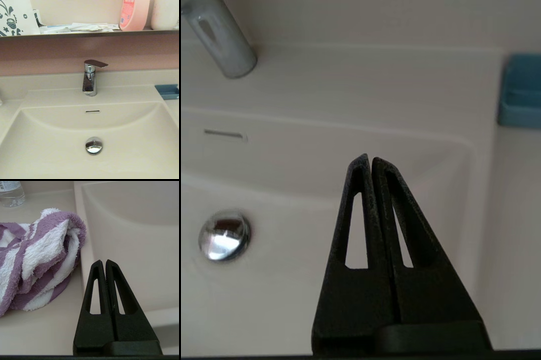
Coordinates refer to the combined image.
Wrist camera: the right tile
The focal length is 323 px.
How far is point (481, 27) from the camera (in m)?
0.310
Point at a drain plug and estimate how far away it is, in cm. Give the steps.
Location: (223, 236)
Edges: (201, 251), (248, 220)
Span in pixels = √((248 - 201)² + (251 - 220)²) = 56 px
True span ≈ 7.0 cm
Distance from the camera = focal length · true span / span in pixels = 323 · 7.0 / 56 = 40.4 cm
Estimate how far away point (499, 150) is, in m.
0.348
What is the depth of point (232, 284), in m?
0.394
